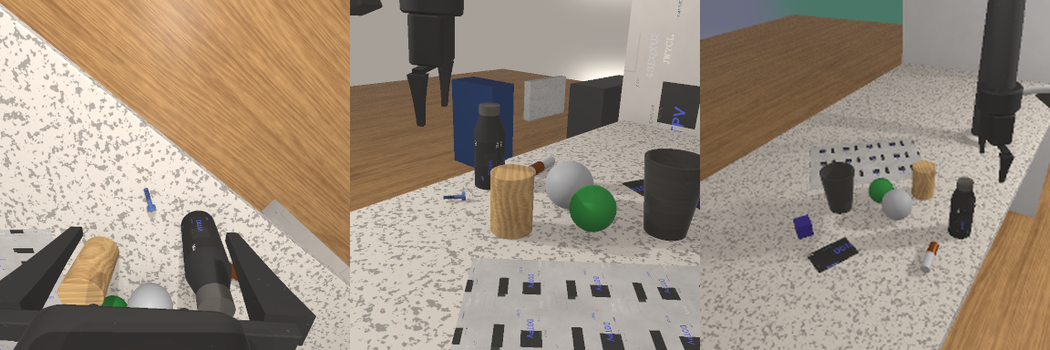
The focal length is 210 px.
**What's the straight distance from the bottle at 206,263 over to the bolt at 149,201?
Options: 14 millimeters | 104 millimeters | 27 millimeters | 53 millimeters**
104 millimeters

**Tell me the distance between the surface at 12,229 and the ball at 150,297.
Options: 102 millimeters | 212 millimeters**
212 millimeters

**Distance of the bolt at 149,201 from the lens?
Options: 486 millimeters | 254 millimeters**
254 millimeters

